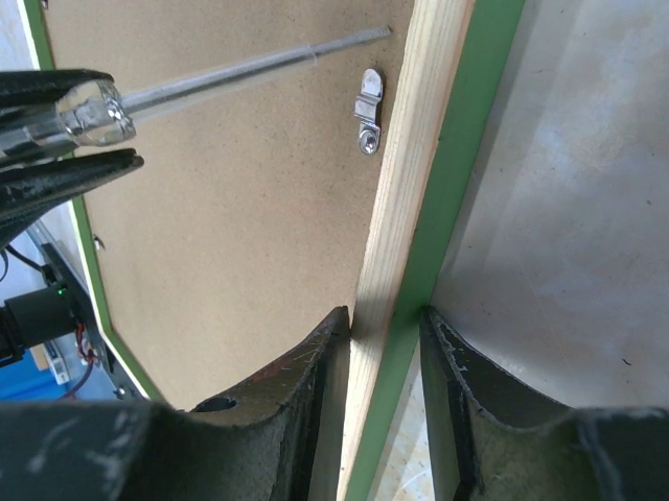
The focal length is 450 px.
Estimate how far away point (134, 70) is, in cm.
22.4
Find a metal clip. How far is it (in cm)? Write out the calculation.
Pixel: (369, 99)
Edges: (365, 152), (370, 69)
Span in pixels = sqrt((370 - 365)^2 + (152 - 69)^2) = 83 px
True span: about 2.3 cm
Distance from the camera = focal length * true span / span in pixels = 450 * 2.3 / 83 = 12.5 cm
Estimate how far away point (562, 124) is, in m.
0.102
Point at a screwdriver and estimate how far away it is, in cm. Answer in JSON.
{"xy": [92, 117], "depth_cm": 9.5}
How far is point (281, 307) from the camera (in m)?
0.198
